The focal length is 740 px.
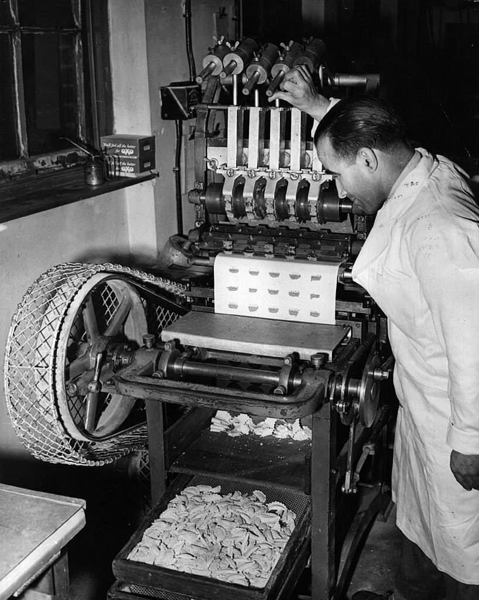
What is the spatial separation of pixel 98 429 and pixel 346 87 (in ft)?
4.31

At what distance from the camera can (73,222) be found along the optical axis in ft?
8.52

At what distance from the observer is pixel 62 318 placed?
1817 millimetres

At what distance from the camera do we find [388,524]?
266cm

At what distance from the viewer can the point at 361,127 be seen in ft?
5.39

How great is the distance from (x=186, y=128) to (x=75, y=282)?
4.69ft

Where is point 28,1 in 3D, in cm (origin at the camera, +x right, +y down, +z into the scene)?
(-70, -100, 246)

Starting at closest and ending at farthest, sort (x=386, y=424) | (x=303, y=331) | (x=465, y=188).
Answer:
(x=465, y=188) → (x=303, y=331) → (x=386, y=424)

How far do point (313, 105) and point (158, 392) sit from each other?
926 mm

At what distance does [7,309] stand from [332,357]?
3.50 ft

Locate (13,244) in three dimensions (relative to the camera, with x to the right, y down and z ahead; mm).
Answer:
(-708, -173, 2307)

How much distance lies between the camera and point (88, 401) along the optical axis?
207 cm

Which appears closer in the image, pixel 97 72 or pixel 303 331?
pixel 303 331

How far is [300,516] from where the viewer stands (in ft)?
6.84

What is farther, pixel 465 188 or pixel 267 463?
pixel 267 463

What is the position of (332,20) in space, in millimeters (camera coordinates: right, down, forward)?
(499, -1495, 3936)

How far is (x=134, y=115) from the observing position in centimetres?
290

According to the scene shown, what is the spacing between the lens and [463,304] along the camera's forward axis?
1537mm

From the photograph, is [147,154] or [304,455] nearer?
[304,455]

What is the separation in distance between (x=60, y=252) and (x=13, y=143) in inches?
15.6

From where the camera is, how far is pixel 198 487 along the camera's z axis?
2.23 m

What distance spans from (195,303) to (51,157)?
0.84 metres

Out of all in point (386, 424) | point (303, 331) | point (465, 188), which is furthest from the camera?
point (386, 424)
